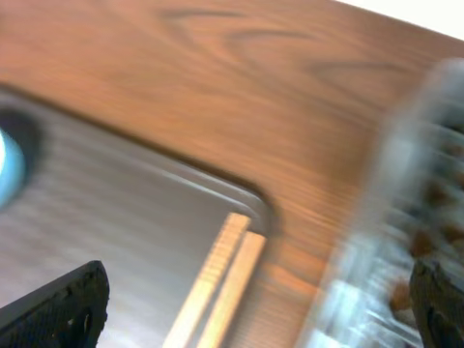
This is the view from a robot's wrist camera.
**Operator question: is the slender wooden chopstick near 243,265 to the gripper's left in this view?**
yep

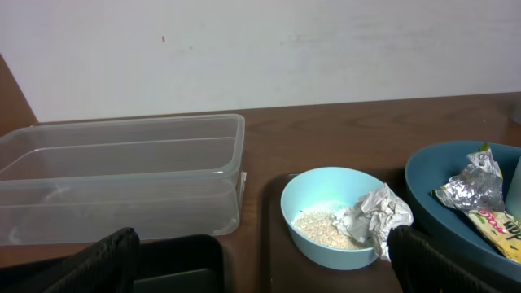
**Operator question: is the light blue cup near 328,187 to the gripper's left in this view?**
nope

